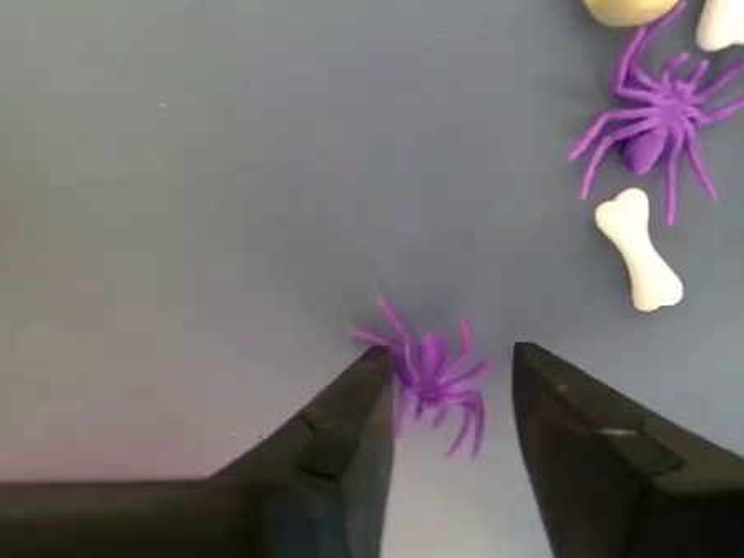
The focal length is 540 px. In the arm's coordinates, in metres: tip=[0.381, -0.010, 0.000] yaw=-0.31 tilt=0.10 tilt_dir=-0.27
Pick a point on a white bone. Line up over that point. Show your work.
White bone: at (621, 213)
Spot straight below the gripper: (442, 368)
Gap right in the image ≈ 0.030 m
Gap up in the image ≈ 0.033 m
Image right, in the arm's axes = (cos(yaw), sin(yaw)) = (cos(-0.31), sin(-0.31)) = (0.952, -0.305)
Image up, in the arm's axes = (-sin(yaw), cos(yaw)) = (0.305, 0.952)
Move = gap right * image right + gap up * image up = 0.030 * (0.952, -0.305) + 0.033 * (0.305, 0.952) = (0.039, 0.022) m
New position = tip + move = (0.381, -0.010) + (0.039, 0.022) = (0.420, 0.012) m
Distance to move = sqrt(0.039^2 + 0.022^2) = 0.045 m
Lined up already (within 0.02 m)? 0.045 >= 0.02, so no
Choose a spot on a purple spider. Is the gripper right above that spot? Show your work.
Purple spider: at (663, 102)
Spot straight below the gripper: (442, 368)
Gap right in the image ≈ 0.034 m
Gap up in the image ≈ 0.052 m
Image right, in the arm's axes = (cos(yaw), sin(yaw)) = (cos(-0.31), sin(-0.31)) = (0.952, -0.305)
Image up, in the arm's axes = (-sin(yaw), cos(yaw)) = (0.305, 0.952)
Move = gap right * image right + gap up * image up = 0.034 * (0.952, -0.305) + 0.052 * (0.305, 0.952) = (0.048, 0.039) m
New position = tip + move = (0.381, -0.010) + (0.048, 0.039) = (0.429, 0.029) m
Distance to move = sqrt(0.048^2 + 0.039^2) = 0.062 m
Lined up (within 0.02 m)? 0.062 >= 0.02, so no
